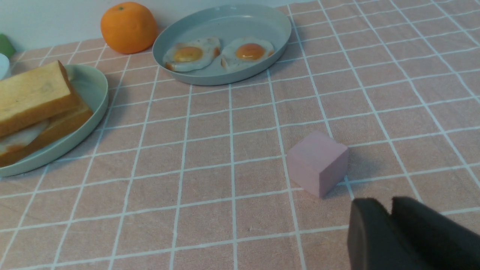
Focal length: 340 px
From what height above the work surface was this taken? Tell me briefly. The camera is at 0.229 m.
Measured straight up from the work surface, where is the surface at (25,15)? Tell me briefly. Its height is 0.056 m.
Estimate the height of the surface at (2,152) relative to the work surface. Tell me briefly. Its height is 0.019 m.
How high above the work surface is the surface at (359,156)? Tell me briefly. Its height is 0.000 m.
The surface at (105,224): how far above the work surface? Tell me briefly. It's 0.000 m up.
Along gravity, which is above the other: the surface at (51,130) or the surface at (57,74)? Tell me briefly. It's the surface at (57,74).
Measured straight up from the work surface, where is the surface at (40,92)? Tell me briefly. Its height is 0.044 m.
